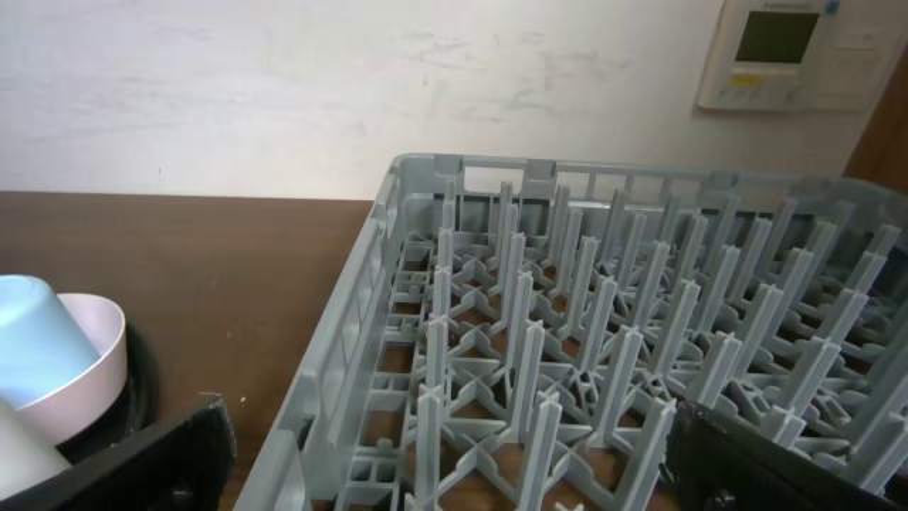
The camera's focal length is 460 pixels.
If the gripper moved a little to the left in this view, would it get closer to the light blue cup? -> yes
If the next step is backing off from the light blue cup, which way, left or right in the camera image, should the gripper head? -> right
